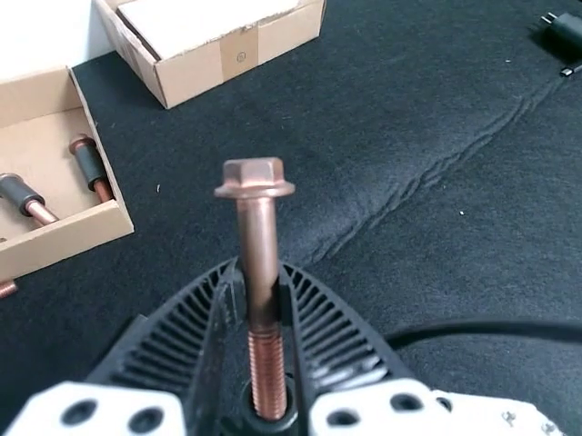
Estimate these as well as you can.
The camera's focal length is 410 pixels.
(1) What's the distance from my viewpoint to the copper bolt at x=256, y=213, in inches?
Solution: around 4.5 in
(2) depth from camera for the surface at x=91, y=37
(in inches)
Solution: around 14.5 in
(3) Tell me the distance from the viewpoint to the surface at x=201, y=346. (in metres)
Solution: around 0.093 m
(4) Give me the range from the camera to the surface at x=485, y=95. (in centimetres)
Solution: around 38.1 cm
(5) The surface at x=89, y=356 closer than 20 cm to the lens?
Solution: no
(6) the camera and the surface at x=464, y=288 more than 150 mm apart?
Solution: yes
